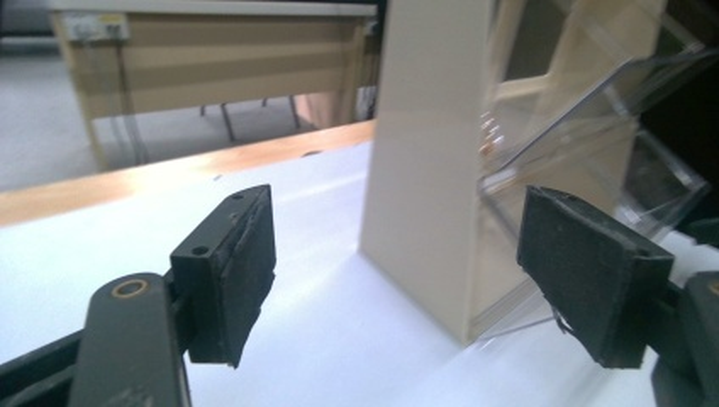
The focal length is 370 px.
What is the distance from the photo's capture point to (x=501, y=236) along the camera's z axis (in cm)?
23.8

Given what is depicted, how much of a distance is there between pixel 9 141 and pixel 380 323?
2.36m

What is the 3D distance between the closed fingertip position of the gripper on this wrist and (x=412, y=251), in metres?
0.17

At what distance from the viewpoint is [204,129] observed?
2001 mm

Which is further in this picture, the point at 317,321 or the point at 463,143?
the point at 317,321

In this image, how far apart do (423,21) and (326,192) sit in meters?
0.24

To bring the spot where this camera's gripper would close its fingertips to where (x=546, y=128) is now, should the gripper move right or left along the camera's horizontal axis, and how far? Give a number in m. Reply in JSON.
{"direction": "right", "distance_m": 0.086}

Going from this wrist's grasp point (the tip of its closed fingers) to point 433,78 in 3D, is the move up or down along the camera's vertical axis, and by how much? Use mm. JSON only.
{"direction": "up", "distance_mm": 76}

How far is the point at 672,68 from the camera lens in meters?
0.20

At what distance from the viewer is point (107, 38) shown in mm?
1261

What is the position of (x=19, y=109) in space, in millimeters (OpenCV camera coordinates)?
(-1972, -548, 2119)

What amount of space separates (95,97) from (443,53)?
1548 mm

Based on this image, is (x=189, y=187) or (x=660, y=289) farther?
(x=189, y=187)

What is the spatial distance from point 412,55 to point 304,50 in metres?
1.55

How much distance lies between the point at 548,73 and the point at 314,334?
0.36 meters

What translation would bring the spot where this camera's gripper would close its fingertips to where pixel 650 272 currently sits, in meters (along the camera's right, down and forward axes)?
(0.043, 0.011, -0.045)

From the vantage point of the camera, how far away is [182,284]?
6.7cm

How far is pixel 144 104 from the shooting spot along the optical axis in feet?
4.71

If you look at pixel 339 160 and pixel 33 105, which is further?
pixel 33 105

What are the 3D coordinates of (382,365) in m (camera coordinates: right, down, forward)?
(0.015, 0.110, 0.250)

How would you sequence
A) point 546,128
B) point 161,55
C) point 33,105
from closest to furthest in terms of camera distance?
point 546,128 → point 161,55 → point 33,105

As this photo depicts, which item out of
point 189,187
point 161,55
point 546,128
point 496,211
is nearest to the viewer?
point 546,128

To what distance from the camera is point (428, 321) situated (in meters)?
0.28

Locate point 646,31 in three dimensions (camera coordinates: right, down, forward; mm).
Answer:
(262, -157, 333)

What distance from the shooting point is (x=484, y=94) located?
19.8cm

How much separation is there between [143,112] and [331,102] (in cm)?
87.7

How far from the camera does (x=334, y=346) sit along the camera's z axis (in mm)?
258
